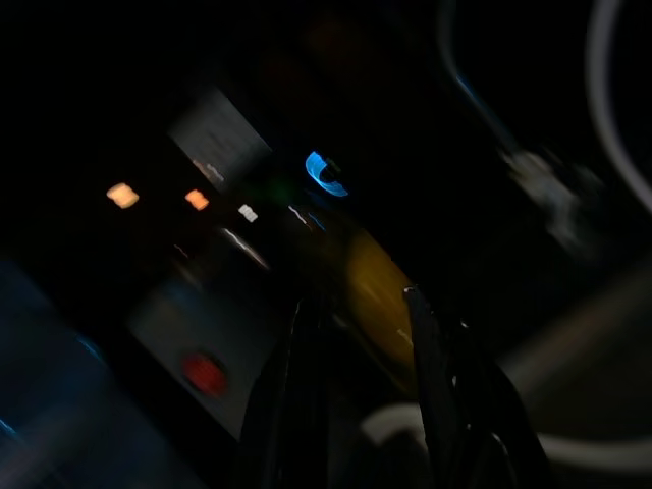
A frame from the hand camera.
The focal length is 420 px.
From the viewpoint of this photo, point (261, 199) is 45.6 cm away.
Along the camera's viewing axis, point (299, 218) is 42.1 cm out.
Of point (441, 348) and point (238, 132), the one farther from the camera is point (238, 132).
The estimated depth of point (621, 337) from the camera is 34.8 cm.
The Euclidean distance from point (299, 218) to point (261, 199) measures 6.1 cm.
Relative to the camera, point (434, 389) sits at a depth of 8.0 cm.
